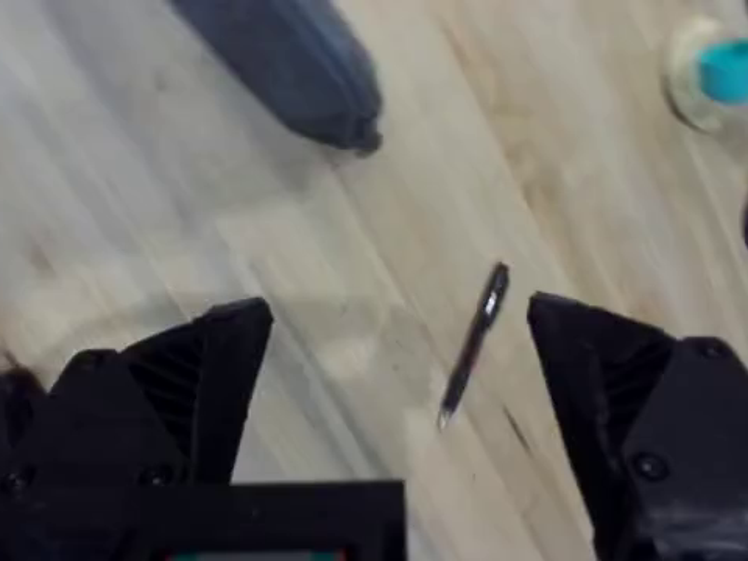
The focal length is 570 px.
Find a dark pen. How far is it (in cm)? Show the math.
Location: (494, 289)
Edge pixels: (441, 429), (504, 265)
Apparent span = sqrt((504 - 441)**2 + (429 - 265)**2) = 176 px
True span ~ 14.6 cm
Depth = focal length * true span / apparent span = 570 * 14.6 / 176 = 47.3 cm
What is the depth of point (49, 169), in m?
0.37
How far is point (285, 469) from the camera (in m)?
0.43
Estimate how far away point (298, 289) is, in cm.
42.6
